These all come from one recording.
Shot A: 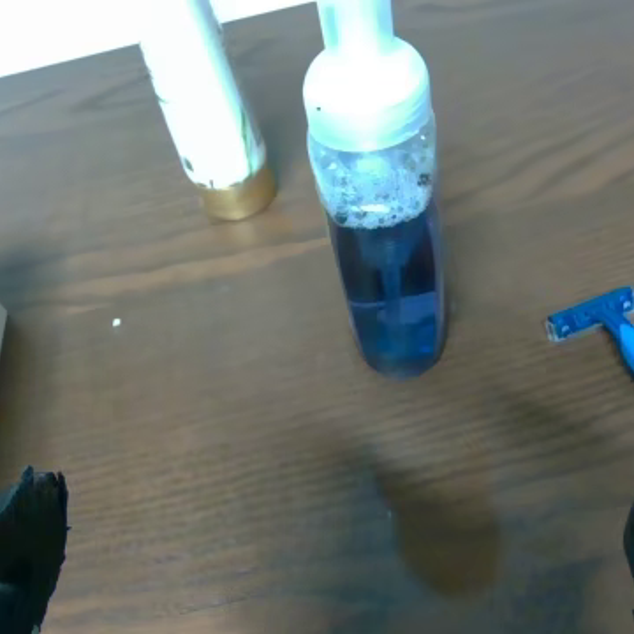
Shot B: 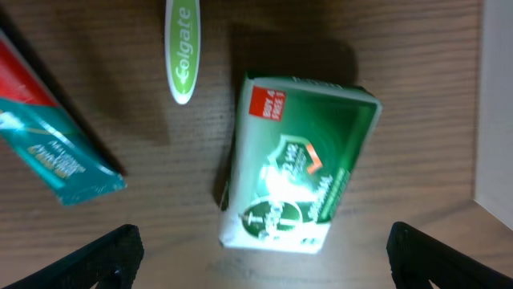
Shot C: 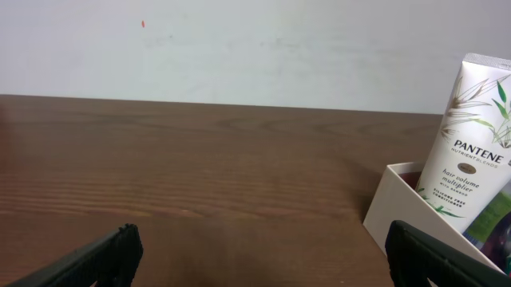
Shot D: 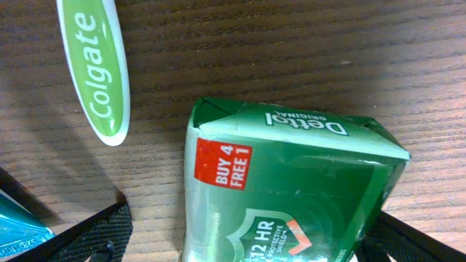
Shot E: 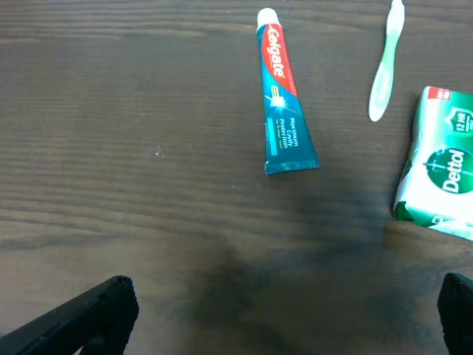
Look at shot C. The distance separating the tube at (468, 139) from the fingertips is 21 cm.
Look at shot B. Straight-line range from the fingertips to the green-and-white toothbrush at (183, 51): 7 cm.
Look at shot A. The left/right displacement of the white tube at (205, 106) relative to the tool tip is 7 cm to the left.
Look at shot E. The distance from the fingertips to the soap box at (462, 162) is 13 cm.
